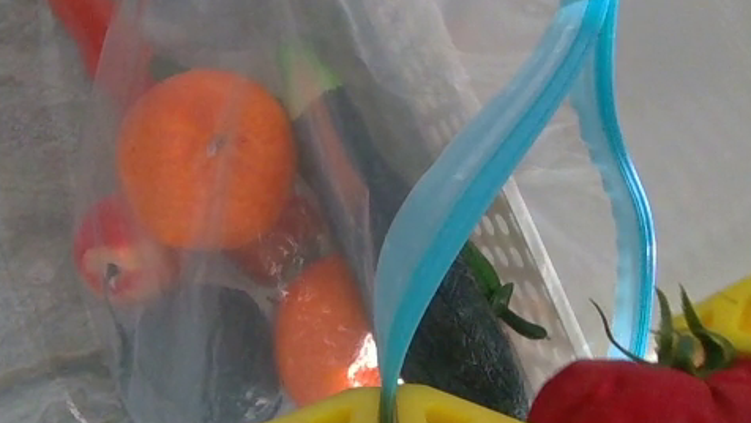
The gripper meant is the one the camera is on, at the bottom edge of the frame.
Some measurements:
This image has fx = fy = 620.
Measured along the approach axis, the fingertips are short of the white perforated basket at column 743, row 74 by 0.27 metres.
Measured along the approach axis, the fingertips are short of the food at column 207, row 160 by 0.13 metres.
The arm's lateral step to align the jaws with the white perforated basket is 0.20 metres to the right.
To reach the food at column 207, row 160, the hand has to go left.
